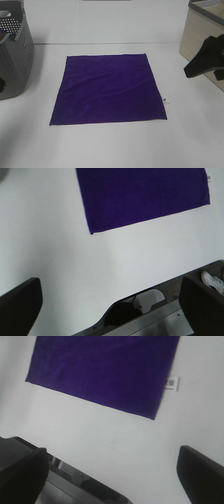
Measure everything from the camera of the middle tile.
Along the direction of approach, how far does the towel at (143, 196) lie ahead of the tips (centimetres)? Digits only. 26.2
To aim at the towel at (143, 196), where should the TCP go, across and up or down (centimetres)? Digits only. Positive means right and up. 7.0, 3.8
